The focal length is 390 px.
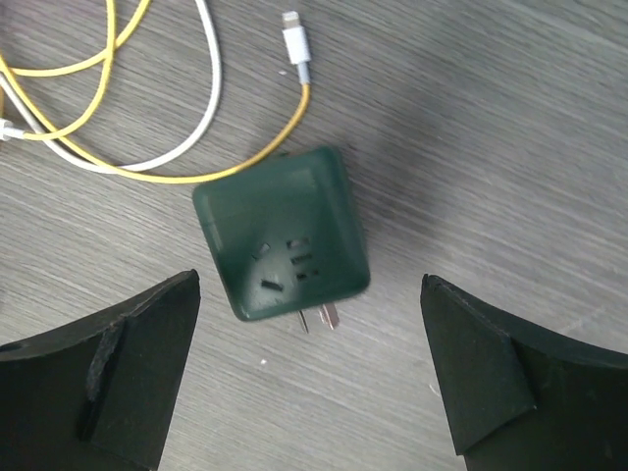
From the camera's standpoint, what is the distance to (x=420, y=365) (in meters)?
0.208

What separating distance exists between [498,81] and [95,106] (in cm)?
18.9

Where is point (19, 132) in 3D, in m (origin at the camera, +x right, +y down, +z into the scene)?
(-0.143, -0.049, 0.183)

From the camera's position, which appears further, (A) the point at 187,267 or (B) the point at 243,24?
(A) the point at 187,267

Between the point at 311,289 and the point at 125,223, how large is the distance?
0.122 meters

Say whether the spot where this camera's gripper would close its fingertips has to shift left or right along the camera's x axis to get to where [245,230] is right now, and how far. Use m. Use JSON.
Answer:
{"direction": "left", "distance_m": 0.023}

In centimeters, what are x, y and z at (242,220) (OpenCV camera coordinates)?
(-2.6, -0.5, 13.9)

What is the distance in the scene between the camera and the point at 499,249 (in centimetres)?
18.8

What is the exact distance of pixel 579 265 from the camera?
18.6cm

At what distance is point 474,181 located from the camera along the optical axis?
18.2 centimetres

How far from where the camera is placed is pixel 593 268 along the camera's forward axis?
0.186 meters

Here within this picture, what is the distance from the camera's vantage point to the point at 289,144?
18.7cm

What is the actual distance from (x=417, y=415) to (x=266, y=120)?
179 millimetres

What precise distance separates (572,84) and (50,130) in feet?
0.809

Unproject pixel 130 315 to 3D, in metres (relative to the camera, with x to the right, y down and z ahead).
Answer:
(-0.047, 0.020, 0.097)

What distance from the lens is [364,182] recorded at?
0.187 m

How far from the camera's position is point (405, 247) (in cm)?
19.3

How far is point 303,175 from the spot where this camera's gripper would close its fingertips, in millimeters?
42

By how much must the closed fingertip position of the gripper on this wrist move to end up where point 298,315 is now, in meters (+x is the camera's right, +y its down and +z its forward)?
(-0.006, 0.025, 0.059)

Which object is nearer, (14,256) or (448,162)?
(448,162)

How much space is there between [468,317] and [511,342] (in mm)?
21

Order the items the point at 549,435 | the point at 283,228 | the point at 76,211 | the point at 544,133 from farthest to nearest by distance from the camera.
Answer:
the point at 76,211
the point at 544,133
the point at 283,228
the point at 549,435

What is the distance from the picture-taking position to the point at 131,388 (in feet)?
0.316

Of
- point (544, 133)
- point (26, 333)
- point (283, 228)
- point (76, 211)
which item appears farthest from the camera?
point (26, 333)

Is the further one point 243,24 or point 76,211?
point 76,211

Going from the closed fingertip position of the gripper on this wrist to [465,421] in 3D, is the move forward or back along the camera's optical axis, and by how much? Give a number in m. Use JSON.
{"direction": "back", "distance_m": 0.046}
